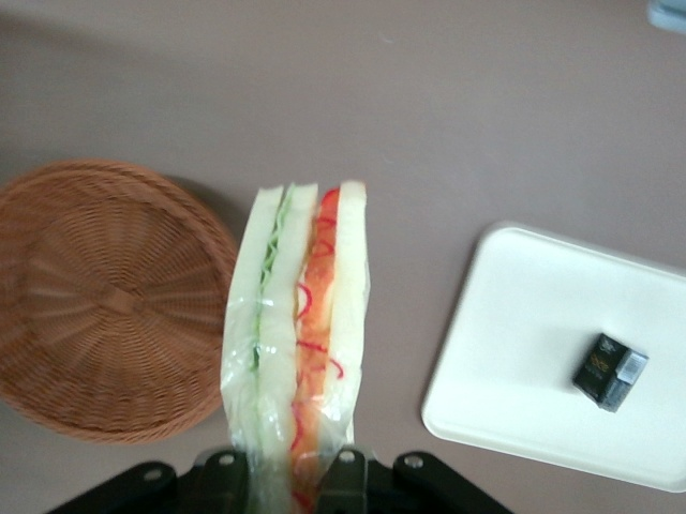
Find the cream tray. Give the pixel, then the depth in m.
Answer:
[526,363], 0.491 m

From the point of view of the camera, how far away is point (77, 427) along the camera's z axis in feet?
1.425

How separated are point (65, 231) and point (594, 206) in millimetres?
569

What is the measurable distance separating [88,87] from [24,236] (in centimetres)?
16.4

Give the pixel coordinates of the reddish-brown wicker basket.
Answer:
[102, 299]

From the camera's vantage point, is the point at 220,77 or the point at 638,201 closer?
the point at 220,77

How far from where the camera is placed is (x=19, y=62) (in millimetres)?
407

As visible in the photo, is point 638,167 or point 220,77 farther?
point 638,167

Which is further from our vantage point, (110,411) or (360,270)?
(110,411)

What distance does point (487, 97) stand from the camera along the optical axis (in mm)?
433

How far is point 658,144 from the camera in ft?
1.474

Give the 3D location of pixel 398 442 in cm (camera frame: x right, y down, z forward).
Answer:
(6.4, 22.0, 50.6)

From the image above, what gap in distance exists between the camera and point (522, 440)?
51.1 centimetres

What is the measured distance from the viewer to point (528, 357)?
1.607ft

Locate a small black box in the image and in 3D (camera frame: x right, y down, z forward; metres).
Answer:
(609, 371), at (0.291, 0.120, 0.457)

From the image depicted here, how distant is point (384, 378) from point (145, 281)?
288 mm

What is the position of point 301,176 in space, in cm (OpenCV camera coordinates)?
(-4.7, -9.1, 44.0)

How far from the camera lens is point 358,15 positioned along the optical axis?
1.356 ft

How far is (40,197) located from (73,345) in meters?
0.162

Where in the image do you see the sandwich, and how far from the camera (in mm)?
[297, 331], 130 mm

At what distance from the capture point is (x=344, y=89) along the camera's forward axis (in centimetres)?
42.6
